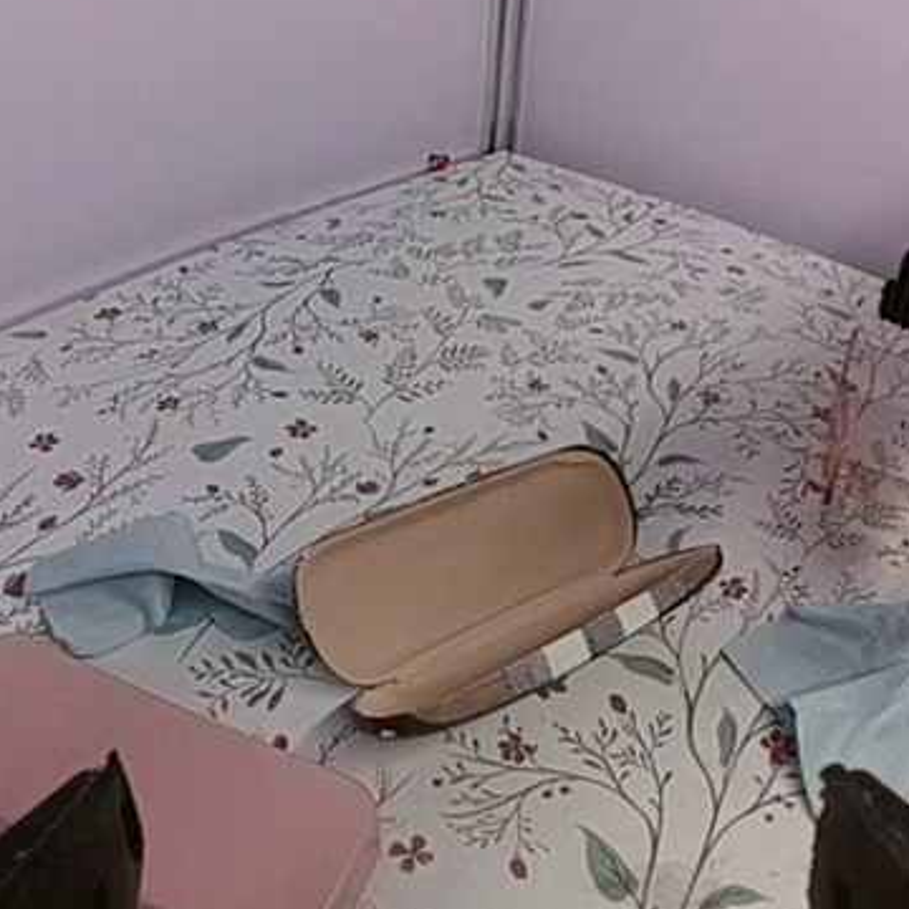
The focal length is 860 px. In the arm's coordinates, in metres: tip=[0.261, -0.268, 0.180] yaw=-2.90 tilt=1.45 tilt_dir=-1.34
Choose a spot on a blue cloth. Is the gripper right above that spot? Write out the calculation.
Blue cloth: pixel (890, 688)
Where the gripper would land: below the image
Gap right in the image ≈ 0.194 m
Gap up in the image ≈ 0.154 m
Image right, in the arm's axes = (cos(yaw), sin(yaw)) = (cos(-2.90), sin(-2.90)) = (-0.971, -0.239)
Image up, in the arm's axes = (-sin(yaw), cos(yaw)) = (0.239, -0.971)
Move = gap right × image right + gap up × image up = 0.194 × (-0.971, -0.239) + 0.154 × (0.239, -0.971) = (-0.152, -0.196) m
New position = tip + move = (0.261, -0.268) + (-0.152, -0.196) = (0.109, -0.464) m
Distance to move = √((-0.152)² + (-0.196)²) = 0.248 m
Lined up (within 0.02 m)? 0.248 ≥ 0.02, so no
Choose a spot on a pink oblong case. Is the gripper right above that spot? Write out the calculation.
Pink oblong case: pixel (261, 834)
Where the gripper would land: below the image
Gap right in the image ≈ -0.050 m
Gap up in the image ≈ 0.072 m
Image right, in the arm's axes = (cos(yaw), sin(yaw)) = (cos(-2.90), sin(-2.90)) = (-0.971, -0.239)
Image up, in the arm's axes = (-sin(yaw), cos(yaw)) = (0.239, -0.971)
Move = gap right × image right + gap up × image up = -0.050 × (-0.971, -0.239) + 0.072 × (0.239, -0.971) = (0.066, -0.058) m
New position = tip + move = (0.261, -0.268) + (0.066, -0.058) = (0.327, -0.326) m
Distance to move = √(0.066² + (-0.058)²) = 0.088 m
Lined up (within 0.02 m)? 0.088 ≥ 0.02, so no
